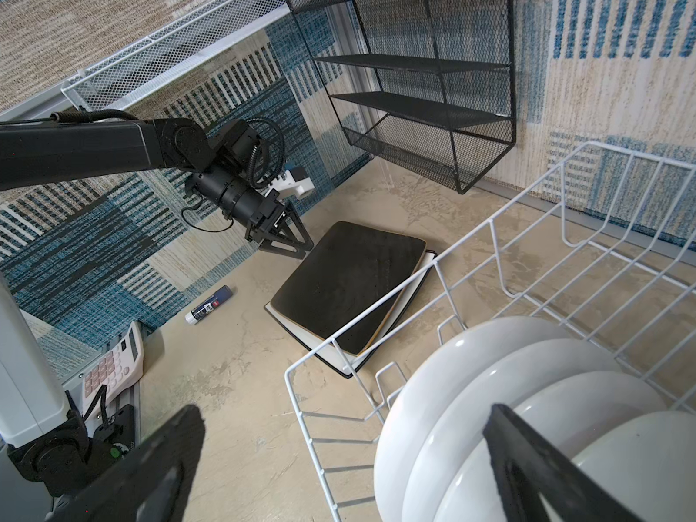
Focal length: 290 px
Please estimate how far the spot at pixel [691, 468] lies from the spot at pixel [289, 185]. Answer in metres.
Approx. 0.495 m.
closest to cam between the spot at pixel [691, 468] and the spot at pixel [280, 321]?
The spot at pixel [691, 468].
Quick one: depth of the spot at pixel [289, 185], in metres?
Approx. 0.503 m.
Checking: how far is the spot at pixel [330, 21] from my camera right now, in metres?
Approx. 0.631 m.
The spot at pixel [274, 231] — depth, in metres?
Approx. 0.464 m.
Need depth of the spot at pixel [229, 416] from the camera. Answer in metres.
Approx. 0.440 m.
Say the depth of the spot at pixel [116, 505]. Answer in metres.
Approx. 0.061 m.
